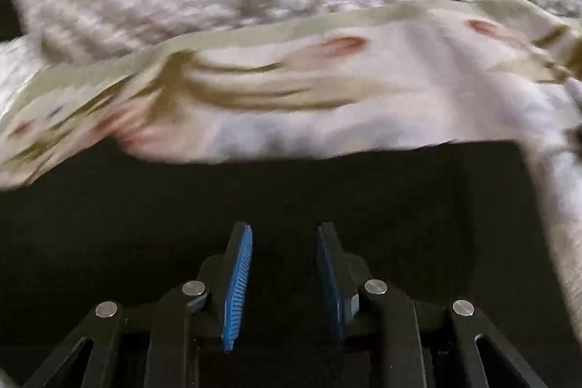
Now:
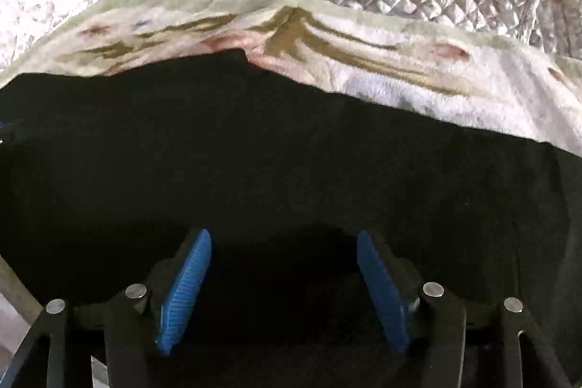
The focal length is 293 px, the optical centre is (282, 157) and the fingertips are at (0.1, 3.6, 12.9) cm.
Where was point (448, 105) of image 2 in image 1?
[328, 125]
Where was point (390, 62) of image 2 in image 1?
[268, 88]
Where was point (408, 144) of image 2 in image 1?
[269, 197]
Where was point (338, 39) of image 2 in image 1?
[217, 77]
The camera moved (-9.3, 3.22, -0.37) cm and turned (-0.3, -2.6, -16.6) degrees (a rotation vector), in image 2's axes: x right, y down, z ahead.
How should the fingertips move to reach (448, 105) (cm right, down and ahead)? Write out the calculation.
Match in image 1: (328, 125)
Lens distortion: too large to triangulate
Estimated depth ~ 21.9 cm
Right of the camera ~ 14.3 cm
Down from the camera ~ -4.5 cm
From the fingertips = (right, down, depth) - fingertips = (14.3, -4.5, 21.9) - (0.1, 3.6, 12.9) = (14.2, -8.1, 9.0) cm
Between the fingers? no
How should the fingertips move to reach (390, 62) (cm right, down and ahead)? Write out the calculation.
Match in image 1: (268, 88)
Lens distortion: too large to triangulate
Estimated depth ~ 27.4 cm
Right of the camera ~ 11.1 cm
Down from the camera ~ -9.8 cm
From the fingertips = (right, down, depth) - fingertips = (11.1, -9.8, 27.4) - (0.1, 3.6, 12.9) = (11.0, -13.4, 14.5) cm
Between the fingers? no
